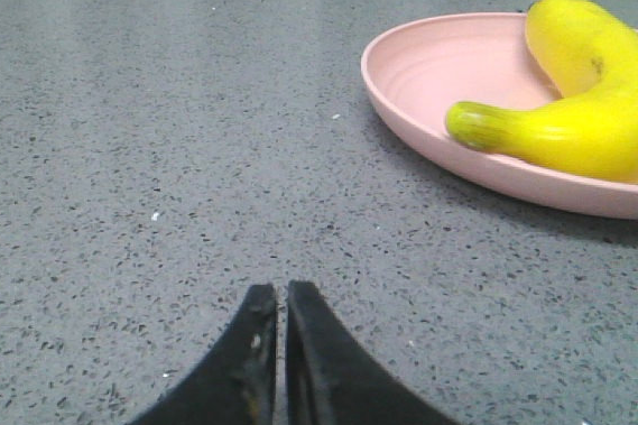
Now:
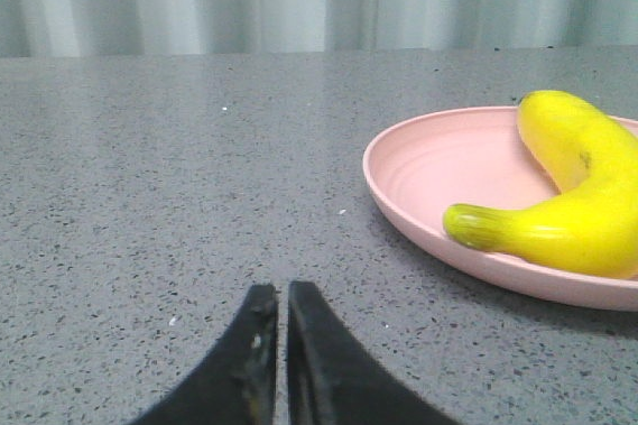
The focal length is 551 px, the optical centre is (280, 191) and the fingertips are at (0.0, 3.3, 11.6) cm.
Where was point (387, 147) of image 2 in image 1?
[387, 50]
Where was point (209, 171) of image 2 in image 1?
[196, 70]
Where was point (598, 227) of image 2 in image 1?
[610, 128]
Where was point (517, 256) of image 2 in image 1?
[521, 158]
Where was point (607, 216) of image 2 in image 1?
[620, 118]
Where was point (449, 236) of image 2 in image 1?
[450, 136]
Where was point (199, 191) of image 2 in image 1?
[184, 90]
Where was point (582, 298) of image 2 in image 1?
[583, 204]
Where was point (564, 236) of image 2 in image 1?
[573, 137]
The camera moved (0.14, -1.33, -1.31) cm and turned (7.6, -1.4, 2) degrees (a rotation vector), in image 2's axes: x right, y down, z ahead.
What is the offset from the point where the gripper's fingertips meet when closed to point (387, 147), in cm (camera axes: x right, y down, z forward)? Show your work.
In image 1: (387, 50)
Lens distortion: small
Without the rotation = (387, 50) rotated by (-7.6, 1.4, -2) degrees = (395, 121)
Parallax in y = 121 − 147 = -26 px
Pixels from centre = 121 − 191 = -70 px
Depth = (focal length × move down − pixels from centre × move ahead) / parallax = (551 × (-1.33) − (-70) × (-1.31)) / (-26) = (-732.83 − 91.7) / (-26) = -824.53 / (-26) = 31.7 cm
Right of the camera = (x − centre x) × depth / focal length = (387 − 280) × 31.7 / 551 = 6.2 cm
Down from the camera = (y − centre y) × depth / focal length = (147 − 191) × 31.7 / 551 = -2.5 cm
From the fingertips = (right, down, depth) − fingertips = (6.2, -2.5, 31.7) − (0.0, 3.3, 11.6) = (6.2, -5.8, 20.1) cm
Between the fingers? no
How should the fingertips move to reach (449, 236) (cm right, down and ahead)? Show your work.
In image 1: (450, 136)
Lens distortion: small
Without the rotation = (450, 136) rotated by (-7.6, 1.4, -2) degrees = (463, 203)
Parallax in y = 203 − 236 = -33 px
Pixels from centre = 203 − 191 = 12 px
Depth = (focal length × move down − pixels from centre × move ahead) / parallax = (551 × (-1.33) − 12 × (-1.31)) / (-33) = (-732.83 − (-15.72)) / (-33) = -717.11 / (-33) = 21.7 cm
Right of the camera = (x − centre x) × depth / focal length = (449 − 280) × 21.7 / 551 = 6.7 cm
Down from the camera = (y − centre y) × depth / focal length = (236 − 191) × 21.7 / 551 = 1.8 cm
From the fingertips = (right, down, depth) − fingertips = (6.7, 1.8, 21.7) − (0.0, 3.3, 11.6) = (6.7, -1.5, 10.1) cm
Between the fingers? no
